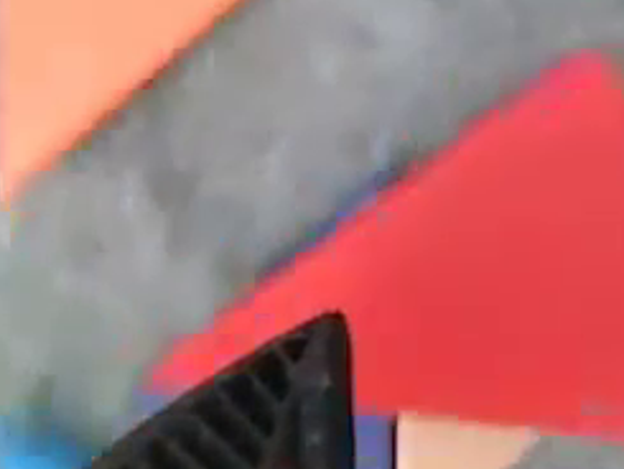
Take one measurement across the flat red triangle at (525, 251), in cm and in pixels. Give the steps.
True span ≈ 4.7 cm
Edges: (505, 427), (546, 73)
Span in the image = √((546 - 505)² + (427 - 73)²) = 356 px
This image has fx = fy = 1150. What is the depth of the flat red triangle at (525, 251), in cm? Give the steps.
Distance = focal length × true span / span in the image = 1150 × 4.7 / 356 = 15.2 cm
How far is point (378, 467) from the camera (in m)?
0.152
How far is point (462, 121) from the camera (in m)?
0.153
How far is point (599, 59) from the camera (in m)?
0.153
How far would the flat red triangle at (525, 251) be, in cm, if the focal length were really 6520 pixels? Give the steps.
Distance = focal length × true span / span in the image = 6520 × 4.7 / 356 = 86.1 cm
